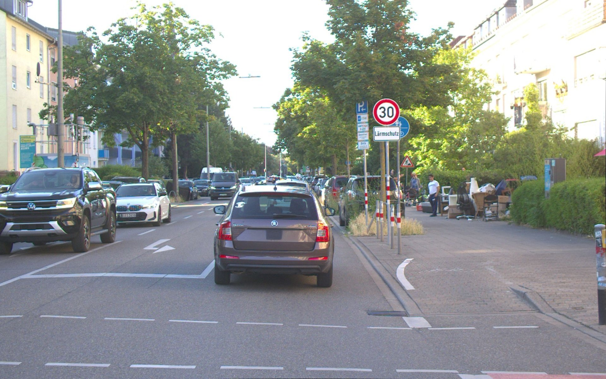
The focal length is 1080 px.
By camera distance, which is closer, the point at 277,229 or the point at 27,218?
the point at 277,229

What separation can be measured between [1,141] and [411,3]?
165 feet

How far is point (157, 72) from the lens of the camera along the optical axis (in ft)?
174

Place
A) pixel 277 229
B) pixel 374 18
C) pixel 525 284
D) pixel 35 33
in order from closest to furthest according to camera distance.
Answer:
pixel 277 229 < pixel 525 284 < pixel 374 18 < pixel 35 33

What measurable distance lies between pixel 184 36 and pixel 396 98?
30.6 meters

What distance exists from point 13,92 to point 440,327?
6460cm

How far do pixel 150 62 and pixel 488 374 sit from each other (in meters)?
46.6

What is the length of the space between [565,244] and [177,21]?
116ft

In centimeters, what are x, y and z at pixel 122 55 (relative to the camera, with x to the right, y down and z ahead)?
(-943, -687, 5729)

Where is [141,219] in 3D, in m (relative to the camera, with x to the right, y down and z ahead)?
(-5.14, 1.08, 34.77)

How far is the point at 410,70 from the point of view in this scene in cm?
2917

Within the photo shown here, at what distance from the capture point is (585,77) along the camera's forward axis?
4778 cm

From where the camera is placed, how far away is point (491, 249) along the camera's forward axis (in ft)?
72.8

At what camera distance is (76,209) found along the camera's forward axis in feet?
72.8

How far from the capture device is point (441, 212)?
130ft

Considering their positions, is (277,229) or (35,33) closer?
(277,229)

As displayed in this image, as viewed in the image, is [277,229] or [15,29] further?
[15,29]

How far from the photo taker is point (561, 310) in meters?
13.2

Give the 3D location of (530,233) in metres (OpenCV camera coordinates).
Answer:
(5.84, 1.20, 27.58)

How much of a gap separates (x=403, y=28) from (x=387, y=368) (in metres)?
20.1

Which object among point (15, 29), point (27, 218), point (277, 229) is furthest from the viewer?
point (15, 29)

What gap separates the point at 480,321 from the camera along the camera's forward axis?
12.7 metres

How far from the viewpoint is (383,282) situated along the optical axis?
55.4 ft
